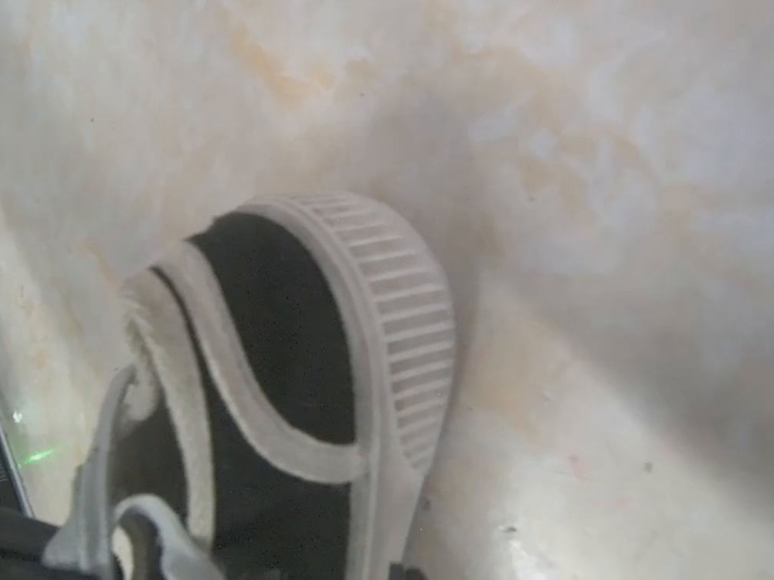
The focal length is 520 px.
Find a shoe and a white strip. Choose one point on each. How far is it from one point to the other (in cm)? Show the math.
Shoe: pixel (275, 409), depth ≈ 10.5 cm
White strip: pixel (316, 460), depth ≈ 10.9 cm
Difference across the image ≈ 1.4 cm
Depth difference = 10.9 - 10.5 = 0.4 cm
Distance = √(difference across the image² + depth difference²) = √(1.4² + 0.4²) = 1.5 cm
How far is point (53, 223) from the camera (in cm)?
32.1
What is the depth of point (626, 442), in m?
0.12
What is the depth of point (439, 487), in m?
0.15
